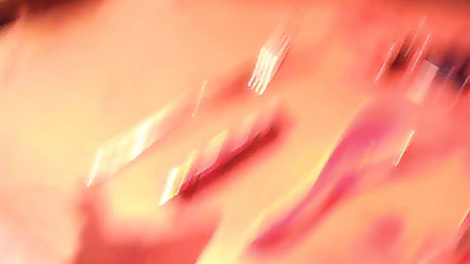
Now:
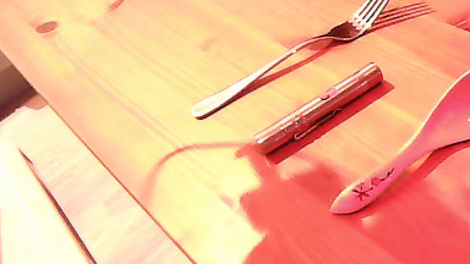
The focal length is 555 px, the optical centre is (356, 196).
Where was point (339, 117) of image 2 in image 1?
[246, 162]
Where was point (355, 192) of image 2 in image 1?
[266, 228]
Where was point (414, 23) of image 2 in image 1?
[314, 69]
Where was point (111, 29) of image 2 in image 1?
[8, 90]
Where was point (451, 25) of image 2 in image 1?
[348, 68]
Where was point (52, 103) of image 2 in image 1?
out of view
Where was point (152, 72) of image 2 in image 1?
[51, 130]
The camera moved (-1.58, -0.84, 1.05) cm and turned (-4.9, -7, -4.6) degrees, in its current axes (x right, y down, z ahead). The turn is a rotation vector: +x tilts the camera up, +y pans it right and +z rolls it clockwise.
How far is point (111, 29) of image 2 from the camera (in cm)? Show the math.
Same point in image 1: (8, 90)
Lens distortion: small
Without the rotation = (8, 90) rotated by (4.9, 7, 4.6) degrees = (101, 24)
Shift in x = 101 - 111 = -10 px
Pixels from centre = 101 - 356 = -255 px
Depth = (focal length * move right - pixels from centre * move ahead) / shift = (555 * (-1.58) - (-255) * 1.05) / (-10) = (-876.9 - (-267.75)) / (-10) = -609.15 / (-10) = 60.9 cm
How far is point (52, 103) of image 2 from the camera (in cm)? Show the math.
Same point in image 1: out of view, so can't triangulate
Estimated depth ~ 54.1 cm
